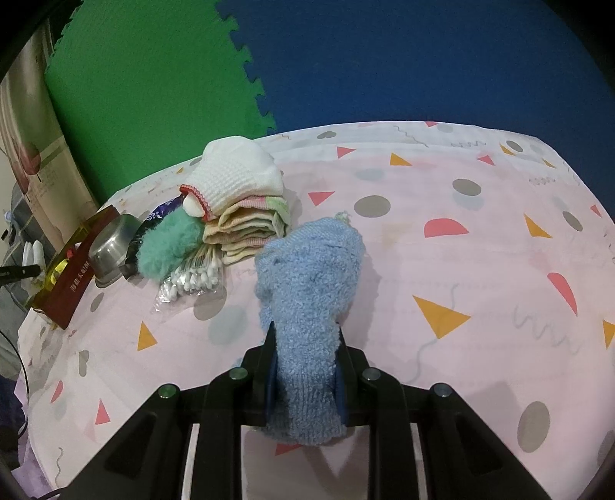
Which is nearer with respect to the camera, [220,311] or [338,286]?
[338,286]

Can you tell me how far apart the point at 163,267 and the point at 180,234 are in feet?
0.097

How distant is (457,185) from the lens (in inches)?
7.19

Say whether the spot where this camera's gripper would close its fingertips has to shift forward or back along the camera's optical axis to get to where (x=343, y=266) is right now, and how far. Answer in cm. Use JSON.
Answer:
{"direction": "back", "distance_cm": 2.3}

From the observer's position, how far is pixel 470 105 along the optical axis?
24.8 cm

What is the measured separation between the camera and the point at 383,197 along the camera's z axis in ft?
0.637

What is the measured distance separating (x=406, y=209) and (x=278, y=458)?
19.3 centimetres

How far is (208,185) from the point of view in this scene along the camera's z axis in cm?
16.5

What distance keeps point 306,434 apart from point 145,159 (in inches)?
27.87

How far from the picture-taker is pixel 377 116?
32.4cm

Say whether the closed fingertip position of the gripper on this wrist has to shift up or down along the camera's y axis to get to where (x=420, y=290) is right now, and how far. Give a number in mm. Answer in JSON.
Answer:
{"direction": "up", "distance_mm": 22}

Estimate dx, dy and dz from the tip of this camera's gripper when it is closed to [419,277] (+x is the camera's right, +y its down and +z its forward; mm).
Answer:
(72, -30, 5)

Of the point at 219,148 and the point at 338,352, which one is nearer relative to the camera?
the point at 338,352

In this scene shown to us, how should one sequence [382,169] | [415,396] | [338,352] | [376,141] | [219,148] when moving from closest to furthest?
[415,396]
[338,352]
[219,148]
[382,169]
[376,141]

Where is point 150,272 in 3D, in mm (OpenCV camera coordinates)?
(-128, 5, 168)

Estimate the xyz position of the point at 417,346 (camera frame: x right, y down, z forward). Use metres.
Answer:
(0.060, 0.042, 0.108)

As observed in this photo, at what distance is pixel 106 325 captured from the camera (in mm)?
179

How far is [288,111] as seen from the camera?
1.191 feet

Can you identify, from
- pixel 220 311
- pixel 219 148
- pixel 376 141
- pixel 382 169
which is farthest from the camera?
pixel 376 141

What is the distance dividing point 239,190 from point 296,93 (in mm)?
293

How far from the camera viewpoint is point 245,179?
173 mm

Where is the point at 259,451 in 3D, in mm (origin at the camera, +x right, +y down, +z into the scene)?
(-22, 93, 91)

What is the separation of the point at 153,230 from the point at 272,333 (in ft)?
0.590

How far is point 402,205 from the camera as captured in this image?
18.2cm

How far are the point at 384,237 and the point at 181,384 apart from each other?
0.173 m

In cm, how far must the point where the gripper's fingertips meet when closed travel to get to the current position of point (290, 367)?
4.3

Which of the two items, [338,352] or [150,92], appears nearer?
[338,352]
